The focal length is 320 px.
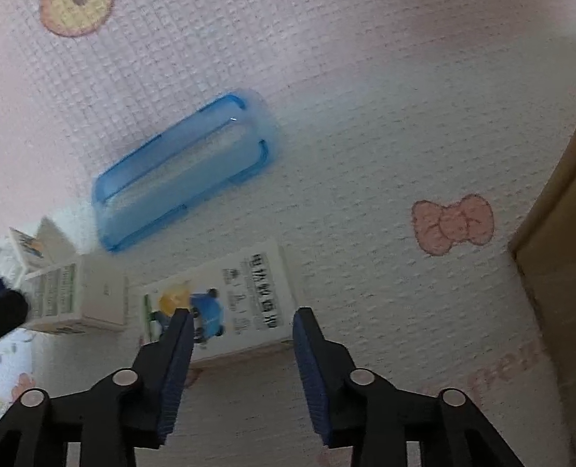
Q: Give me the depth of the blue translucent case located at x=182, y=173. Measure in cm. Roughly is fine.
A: ~21 cm.
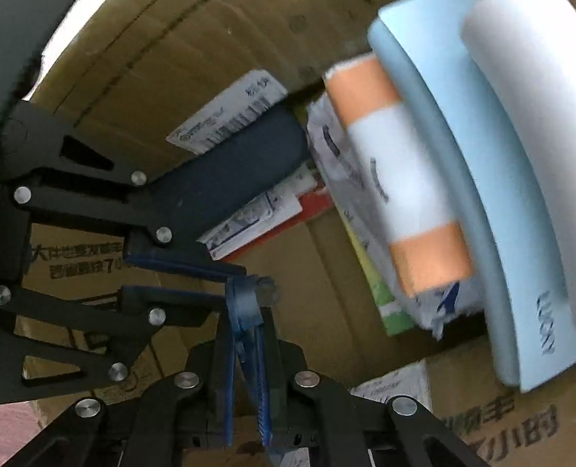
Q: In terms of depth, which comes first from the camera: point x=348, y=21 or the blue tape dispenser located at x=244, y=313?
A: The blue tape dispenser located at x=244, y=313.
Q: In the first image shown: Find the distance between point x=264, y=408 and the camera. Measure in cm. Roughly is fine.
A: ~14 cm.
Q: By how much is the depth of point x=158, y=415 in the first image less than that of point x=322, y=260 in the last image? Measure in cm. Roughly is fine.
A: 18 cm.
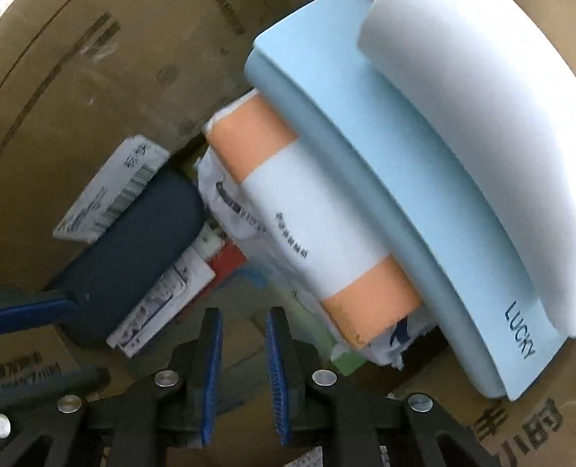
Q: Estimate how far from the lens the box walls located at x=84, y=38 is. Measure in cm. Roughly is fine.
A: ~7 cm.
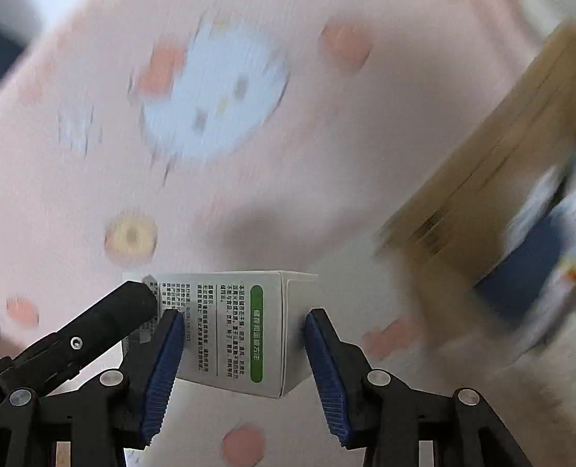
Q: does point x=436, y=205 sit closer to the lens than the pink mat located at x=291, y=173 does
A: Yes.
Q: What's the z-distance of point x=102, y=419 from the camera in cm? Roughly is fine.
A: ~6 cm.
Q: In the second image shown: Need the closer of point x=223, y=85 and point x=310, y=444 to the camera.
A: Point x=310, y=444.
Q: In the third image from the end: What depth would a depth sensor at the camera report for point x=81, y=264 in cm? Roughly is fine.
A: ~18 cm.
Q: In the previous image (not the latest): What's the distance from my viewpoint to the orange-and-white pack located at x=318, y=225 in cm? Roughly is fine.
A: ~11 cm.
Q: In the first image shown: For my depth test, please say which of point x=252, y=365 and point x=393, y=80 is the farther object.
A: Point x=393, y=80.
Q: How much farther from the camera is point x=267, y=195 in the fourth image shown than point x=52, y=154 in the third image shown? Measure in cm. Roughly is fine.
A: 26 cm.
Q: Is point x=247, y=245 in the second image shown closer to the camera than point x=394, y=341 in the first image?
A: No.
